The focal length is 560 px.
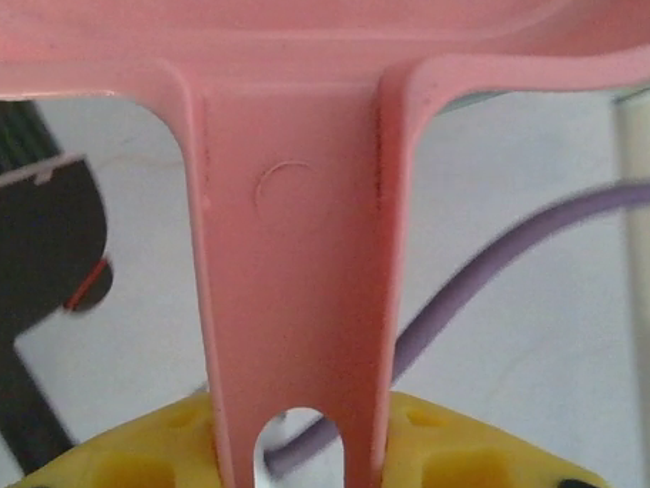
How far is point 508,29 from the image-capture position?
95mm

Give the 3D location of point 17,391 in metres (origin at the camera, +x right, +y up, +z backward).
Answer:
(-0.116, -0.056, -0.208)

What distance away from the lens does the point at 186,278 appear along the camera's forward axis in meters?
0.400

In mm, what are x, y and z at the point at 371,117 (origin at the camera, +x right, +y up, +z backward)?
(5, 15, -66)

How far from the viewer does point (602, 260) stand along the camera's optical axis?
75.3cm

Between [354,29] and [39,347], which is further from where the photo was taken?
[39,347]

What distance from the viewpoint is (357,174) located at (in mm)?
68

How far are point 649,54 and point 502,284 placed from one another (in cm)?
57.7

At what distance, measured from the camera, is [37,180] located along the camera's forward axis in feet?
0.776

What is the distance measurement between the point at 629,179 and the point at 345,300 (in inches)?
35.00

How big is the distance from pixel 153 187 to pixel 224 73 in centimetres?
34.7

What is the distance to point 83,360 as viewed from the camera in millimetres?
350

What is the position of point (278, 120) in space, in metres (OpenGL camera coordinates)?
(-0.005, 0.014, -0.065)

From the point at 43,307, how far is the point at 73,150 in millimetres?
175

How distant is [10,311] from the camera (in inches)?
8.34

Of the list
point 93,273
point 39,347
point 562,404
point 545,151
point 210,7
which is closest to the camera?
point 210,7

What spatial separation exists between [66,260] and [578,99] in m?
0.746

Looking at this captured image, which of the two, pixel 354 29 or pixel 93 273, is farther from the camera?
pixel 93 273

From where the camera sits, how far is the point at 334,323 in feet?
0.240

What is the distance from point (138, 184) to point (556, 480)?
36.4 cm

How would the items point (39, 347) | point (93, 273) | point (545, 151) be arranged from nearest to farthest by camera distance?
point (93, 273) → point (39, 347) → point (545, 151)

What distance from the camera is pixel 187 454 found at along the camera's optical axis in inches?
2.82

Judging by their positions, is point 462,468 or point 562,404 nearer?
point 462,468
